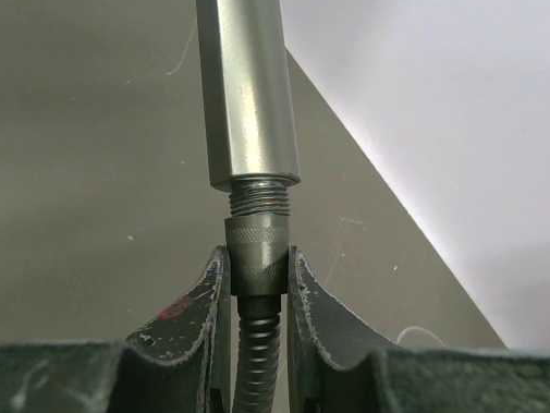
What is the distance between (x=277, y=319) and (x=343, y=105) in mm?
640

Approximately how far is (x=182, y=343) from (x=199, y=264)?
0.969 feet

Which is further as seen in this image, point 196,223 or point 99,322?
point 196,223

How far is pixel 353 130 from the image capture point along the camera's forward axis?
677 mm

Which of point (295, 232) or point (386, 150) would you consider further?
point (386, 150)

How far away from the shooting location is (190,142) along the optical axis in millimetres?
441

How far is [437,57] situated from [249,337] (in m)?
0.610

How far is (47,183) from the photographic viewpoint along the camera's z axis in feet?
1.059

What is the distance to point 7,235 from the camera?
0.285 metres

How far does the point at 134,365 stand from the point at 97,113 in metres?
0.397

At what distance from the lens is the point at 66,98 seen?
378 mm

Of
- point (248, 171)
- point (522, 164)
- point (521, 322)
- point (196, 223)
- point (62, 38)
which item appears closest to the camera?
point (248, 171)

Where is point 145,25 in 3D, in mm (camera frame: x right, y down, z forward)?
(-155, -217, 507)

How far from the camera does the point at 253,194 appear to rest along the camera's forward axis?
5.38 inches

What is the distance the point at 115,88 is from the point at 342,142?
1.110ft

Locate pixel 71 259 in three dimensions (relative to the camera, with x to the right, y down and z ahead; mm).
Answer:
(-145, 38, 302)

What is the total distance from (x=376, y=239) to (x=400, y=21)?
0.319m

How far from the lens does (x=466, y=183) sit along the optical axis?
0.610 meters

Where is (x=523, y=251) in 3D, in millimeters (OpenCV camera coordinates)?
(344, 62, 587)

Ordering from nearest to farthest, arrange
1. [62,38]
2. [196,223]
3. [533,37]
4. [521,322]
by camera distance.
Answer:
[196,223]
[62,38]
[533,37]
[521,322]

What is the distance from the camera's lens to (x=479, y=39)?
21.86 inches

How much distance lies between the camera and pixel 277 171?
138 millimetres

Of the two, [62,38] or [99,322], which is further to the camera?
[62,38]
